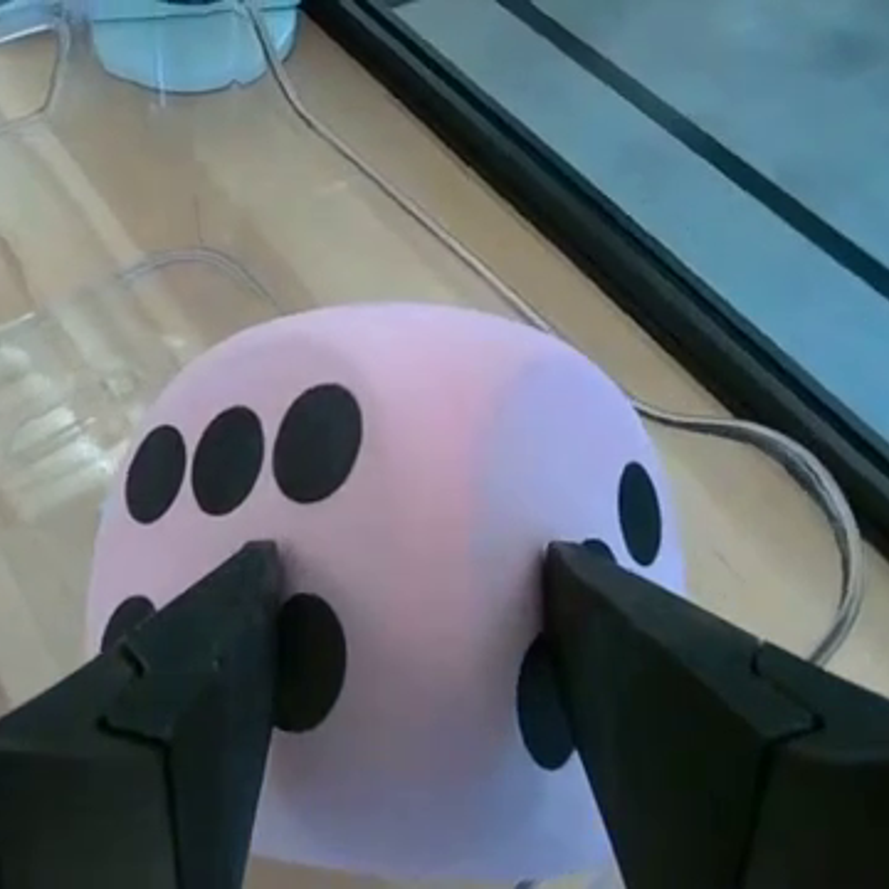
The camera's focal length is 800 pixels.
Q: whats the distance to the pink die near column 376, row 534 from the gripper fingers
[m] Format: JSON
A: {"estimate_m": 0.015}
